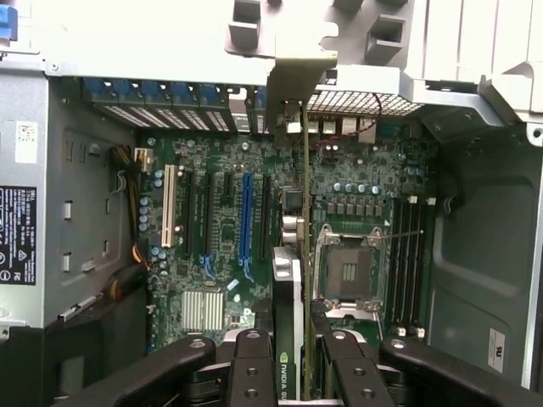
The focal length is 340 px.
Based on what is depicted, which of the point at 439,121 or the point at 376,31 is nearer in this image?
the point at 439,121

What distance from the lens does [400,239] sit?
14.35 inches

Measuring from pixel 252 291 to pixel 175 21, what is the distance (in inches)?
12.22

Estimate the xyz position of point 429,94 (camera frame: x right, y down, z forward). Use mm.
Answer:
(109, -78, 227)

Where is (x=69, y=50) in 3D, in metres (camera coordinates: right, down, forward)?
(-0.124, -0.097, 0.204)

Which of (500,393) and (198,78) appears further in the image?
(198,78)

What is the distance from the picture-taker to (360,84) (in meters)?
0.210

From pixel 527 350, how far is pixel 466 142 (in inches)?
6.76

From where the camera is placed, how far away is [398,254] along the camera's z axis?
36.5cm

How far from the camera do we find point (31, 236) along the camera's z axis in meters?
0.214

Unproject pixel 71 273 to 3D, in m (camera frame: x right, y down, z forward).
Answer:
(-0.149, 0.049, 0.248)

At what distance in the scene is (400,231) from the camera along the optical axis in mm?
364

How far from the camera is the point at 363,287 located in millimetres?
365

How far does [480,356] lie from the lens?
0.281 m

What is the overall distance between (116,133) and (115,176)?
4.0 centimetres

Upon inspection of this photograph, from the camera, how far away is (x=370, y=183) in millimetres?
362

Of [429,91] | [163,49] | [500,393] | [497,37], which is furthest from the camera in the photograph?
[497,37]

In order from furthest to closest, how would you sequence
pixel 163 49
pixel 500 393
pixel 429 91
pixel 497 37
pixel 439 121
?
pixel 497 37 > pixel 439 121 > pixel 429 91 > pixel 163 49 > pixel 500 393

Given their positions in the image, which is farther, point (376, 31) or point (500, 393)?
point (376, 31)

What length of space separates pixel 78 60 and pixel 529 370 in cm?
35.8

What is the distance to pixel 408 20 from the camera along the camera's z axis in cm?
37.3

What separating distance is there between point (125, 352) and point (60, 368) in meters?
0.072

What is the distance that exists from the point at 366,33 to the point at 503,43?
0.160m
